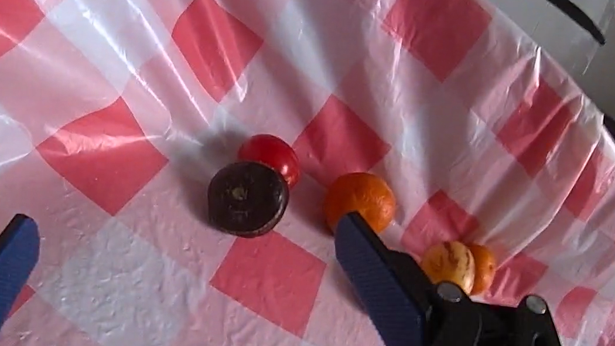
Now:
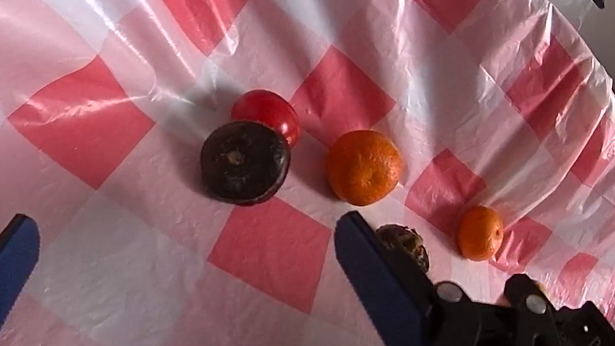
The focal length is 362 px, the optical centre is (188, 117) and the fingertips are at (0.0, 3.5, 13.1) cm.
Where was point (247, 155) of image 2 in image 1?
[249, 191]
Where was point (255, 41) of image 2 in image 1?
[262, 90]
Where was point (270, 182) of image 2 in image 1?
[269, 216]
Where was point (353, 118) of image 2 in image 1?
[351, 161]
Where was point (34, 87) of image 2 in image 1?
[61, 121]
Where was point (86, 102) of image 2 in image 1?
[108, 138]
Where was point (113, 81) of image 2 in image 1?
[133, 120]
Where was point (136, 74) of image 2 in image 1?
[154, 115]
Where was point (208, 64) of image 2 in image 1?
[219, 110]
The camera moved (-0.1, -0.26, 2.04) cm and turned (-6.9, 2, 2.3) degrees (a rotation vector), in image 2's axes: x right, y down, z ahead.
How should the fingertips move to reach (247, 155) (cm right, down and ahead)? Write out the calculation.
In image 1: (249, 191)
Lens distortion: too large to triangulate
Depth ≈ 16.3 cm
Right of the camera = (x − centre x) × depth ÷ focal length = (247 − 188) × 16.3 ÷ 362 = 2.7 cm
Down from the camera = (y − centre y) × depth ÷ focal length = (155 − 117) × 16.3 ÷ 362 = 1.7 cm
Offset = (right, down, depth) − fingertips = (2.7, 1.7, 16.3) − (0.0, 3.5, 13.1) = (2.7, -1.8, 3.2) cm
Between the fingers? no
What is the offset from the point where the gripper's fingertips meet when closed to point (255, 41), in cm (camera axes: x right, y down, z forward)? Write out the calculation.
In image 1: (262, 90)
Lens distortion: small
Without the rotation = (262, 90) rotated by (6.9, -2, -2.3) degrees = (248, 43)
Shift in x = 248 − 255 = -7 px, too small to triangulate
Depth ≈ 21.5 cm
Right of the camera = (x − centre x) × depth ÷ focal length = (255 − 188) × 21.5 ÷ 362 = 4.0 cm
Down from the camera = (y − centre y) × depth ÷ focal length = (41 − 117) × 21.5 ÷ 362 = -4.5 cm
Offset = (right, down, depth) − fingertips = (4.0, -4.5, 21.5) − (0.0, 3.5, 13.1) = (4.0, -8.0, 8.4) cm
Between the fingers? no
